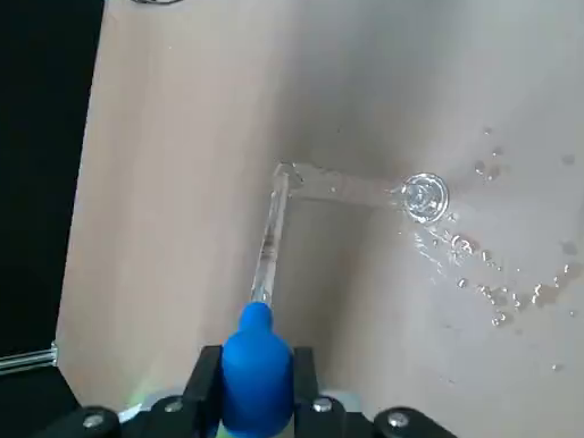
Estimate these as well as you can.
Estimate how far from the lens pixel [501, 202] is. [m] Format: JSON

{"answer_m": 0.471}

What distance separates pixel [115, 176] from pixel [501, 202]? [m] Format: JSON

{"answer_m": 0.962}

Please tell me the depth of pixel [119, 242] as seen from the camera. [m] Format: JSON

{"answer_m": 1.105}

